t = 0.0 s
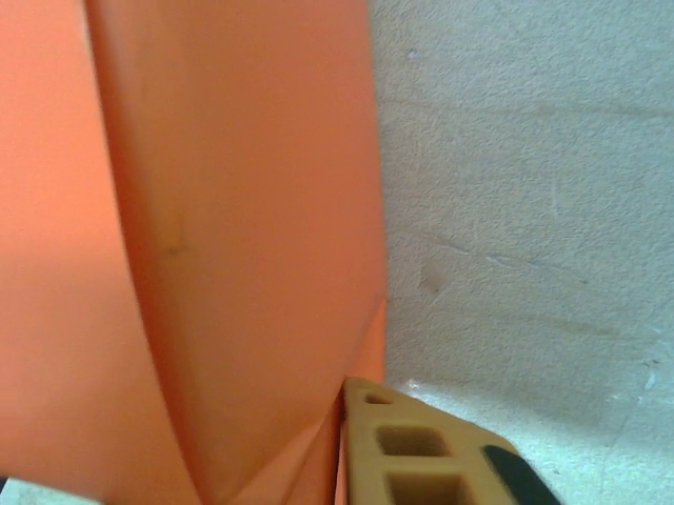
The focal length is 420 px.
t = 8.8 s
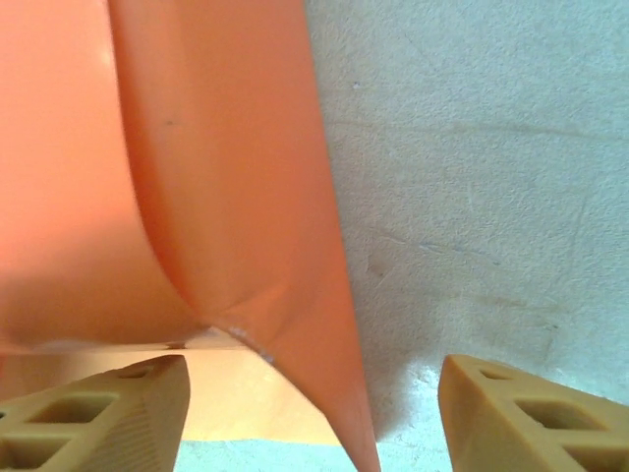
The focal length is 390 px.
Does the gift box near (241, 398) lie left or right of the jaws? left
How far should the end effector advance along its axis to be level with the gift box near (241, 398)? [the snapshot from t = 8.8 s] around 2.5 centimeters
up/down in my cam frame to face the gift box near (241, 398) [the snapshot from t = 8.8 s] down
